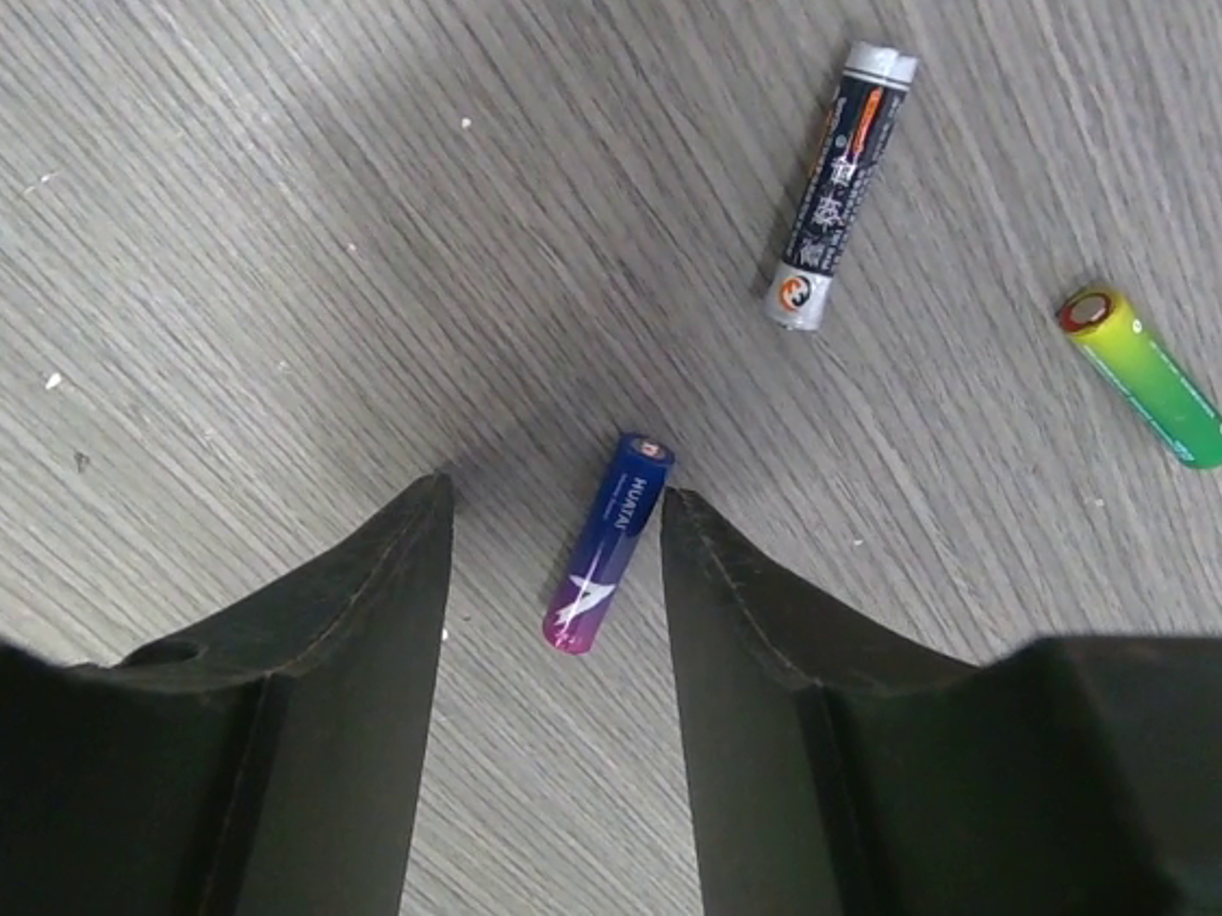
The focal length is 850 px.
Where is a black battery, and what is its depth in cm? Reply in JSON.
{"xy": [843, 185], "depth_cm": 12.3}
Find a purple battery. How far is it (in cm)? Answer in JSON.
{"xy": [608, 574], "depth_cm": 15.5}
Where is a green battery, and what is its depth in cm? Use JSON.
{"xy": [1151, 380], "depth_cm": 14.4}
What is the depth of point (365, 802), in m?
0.085
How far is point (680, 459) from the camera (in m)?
0.152
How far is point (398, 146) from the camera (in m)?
0.125
